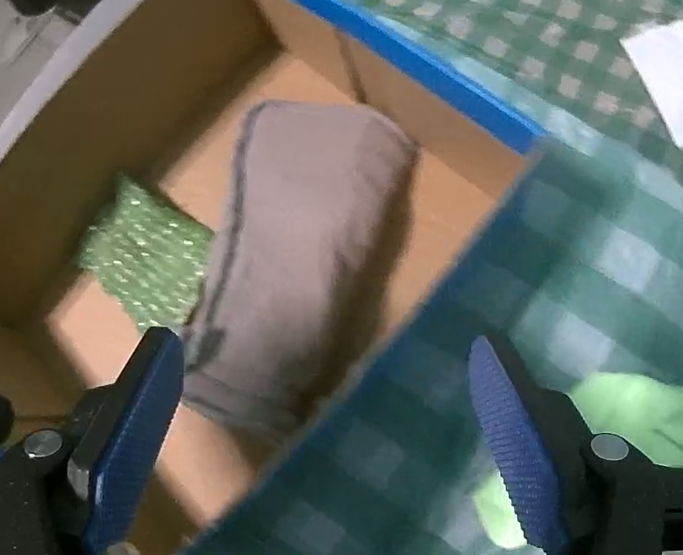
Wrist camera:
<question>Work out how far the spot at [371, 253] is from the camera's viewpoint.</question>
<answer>29 cm</answer>
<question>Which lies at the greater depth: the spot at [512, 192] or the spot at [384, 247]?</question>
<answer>the spot at [384, 247]</answer>
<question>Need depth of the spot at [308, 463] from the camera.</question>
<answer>31 cm</answer>
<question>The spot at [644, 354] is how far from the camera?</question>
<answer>28 cm</answer>
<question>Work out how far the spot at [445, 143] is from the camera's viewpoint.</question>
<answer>29 cm</answer>
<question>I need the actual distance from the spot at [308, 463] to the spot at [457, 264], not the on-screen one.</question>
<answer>17 cm</answer>
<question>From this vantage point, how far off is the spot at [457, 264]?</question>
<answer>21 cm</answer>
